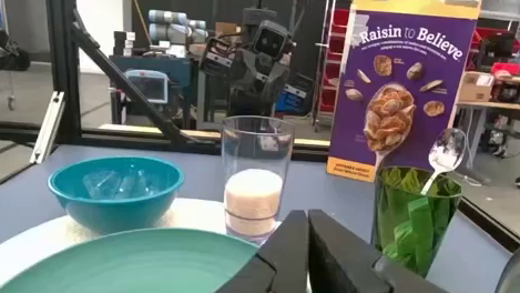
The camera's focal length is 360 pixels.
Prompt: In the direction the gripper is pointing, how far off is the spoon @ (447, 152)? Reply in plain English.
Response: Estimated 27.6cm.

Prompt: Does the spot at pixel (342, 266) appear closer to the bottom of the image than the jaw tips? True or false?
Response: True.

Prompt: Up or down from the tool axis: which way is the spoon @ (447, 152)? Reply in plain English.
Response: It's down in the gripper's frame.

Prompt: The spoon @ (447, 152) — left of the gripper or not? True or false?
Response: False.

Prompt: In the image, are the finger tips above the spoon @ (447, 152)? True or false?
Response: False.

